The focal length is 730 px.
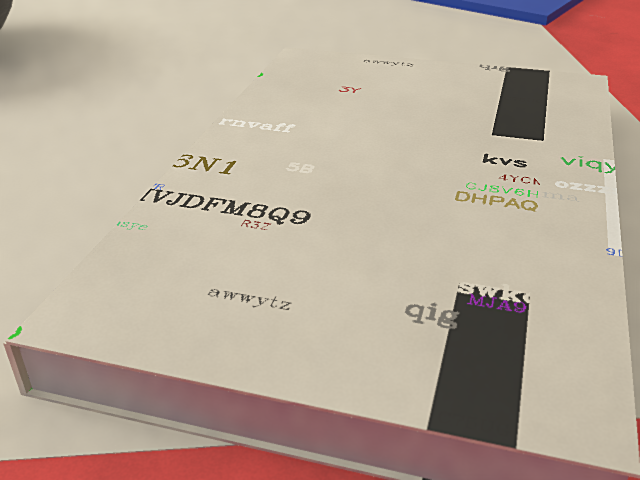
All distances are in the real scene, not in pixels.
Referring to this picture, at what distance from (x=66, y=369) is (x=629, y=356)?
140 millimetres

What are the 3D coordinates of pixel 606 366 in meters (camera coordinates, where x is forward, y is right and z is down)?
(0.174, 0.068, 0.030)

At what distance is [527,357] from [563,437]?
2.5 centimetres

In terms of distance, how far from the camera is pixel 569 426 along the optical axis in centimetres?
15.9

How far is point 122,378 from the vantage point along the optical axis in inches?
7.17

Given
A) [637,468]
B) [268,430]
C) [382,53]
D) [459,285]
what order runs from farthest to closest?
[382,53], [459,285], [268,430], [637,468]

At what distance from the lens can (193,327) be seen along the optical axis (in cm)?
18.7

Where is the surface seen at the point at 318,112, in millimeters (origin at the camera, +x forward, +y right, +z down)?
(295, -1, -52)

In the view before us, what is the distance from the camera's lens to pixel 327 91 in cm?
31.3

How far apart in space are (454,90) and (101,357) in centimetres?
19.7

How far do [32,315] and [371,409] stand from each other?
94 mm

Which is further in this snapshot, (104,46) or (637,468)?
(104,46)

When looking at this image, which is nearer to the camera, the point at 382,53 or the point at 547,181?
the point at 547,181

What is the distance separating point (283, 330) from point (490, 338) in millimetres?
52

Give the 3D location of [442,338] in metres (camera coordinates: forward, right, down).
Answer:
(0.183, 0.031, 0.025)

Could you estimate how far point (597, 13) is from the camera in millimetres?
461

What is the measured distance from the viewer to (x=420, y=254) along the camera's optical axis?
0.697ft

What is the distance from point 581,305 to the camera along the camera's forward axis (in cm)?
19.2

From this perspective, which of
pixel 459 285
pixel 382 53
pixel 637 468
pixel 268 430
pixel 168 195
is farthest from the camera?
pixel 382 53

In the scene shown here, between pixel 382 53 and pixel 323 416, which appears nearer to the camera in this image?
pixel 323 416

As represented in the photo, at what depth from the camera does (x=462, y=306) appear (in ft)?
0.632

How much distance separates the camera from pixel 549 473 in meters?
0.158

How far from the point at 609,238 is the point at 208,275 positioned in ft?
0.391
